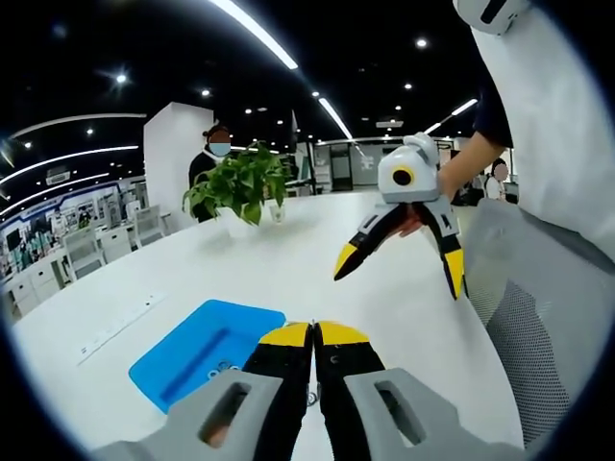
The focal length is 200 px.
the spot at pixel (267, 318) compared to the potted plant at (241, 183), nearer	the spot at pixel (267, 318)
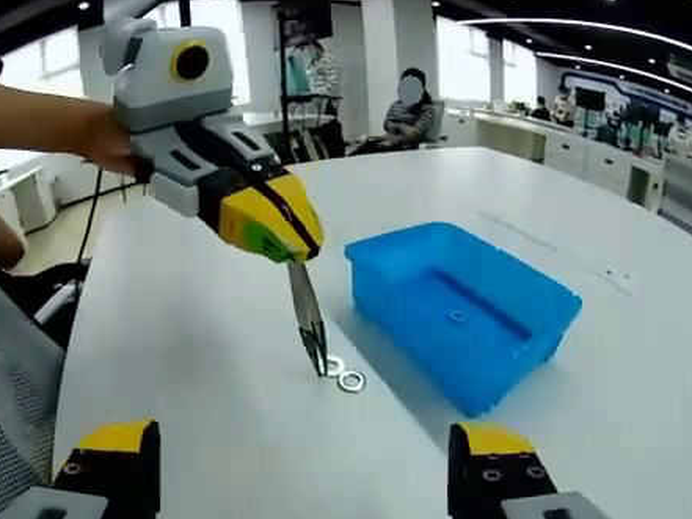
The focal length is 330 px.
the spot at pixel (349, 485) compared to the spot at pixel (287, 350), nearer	the spot at pixel (349, 485)
